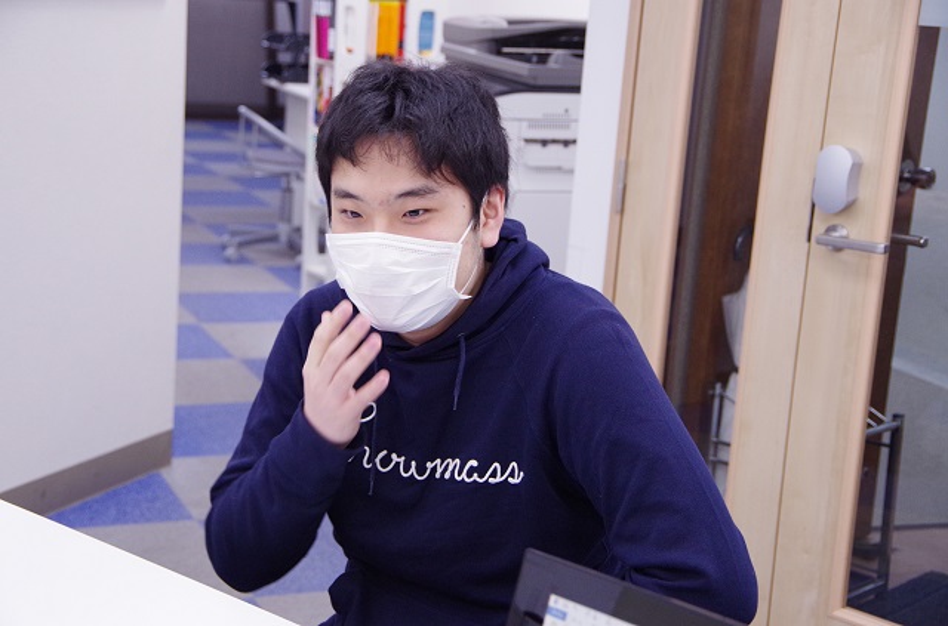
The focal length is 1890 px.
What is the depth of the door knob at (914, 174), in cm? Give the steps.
Endpoints: (898, 176), (936, 176)
Physical size ≈ 8.7 cm
Size in the image = 936 - 898 = 38 px
Distance from the camera = focal length · physical size / size in the image = 1890 · 8.7 / 38 = 432.7 cm
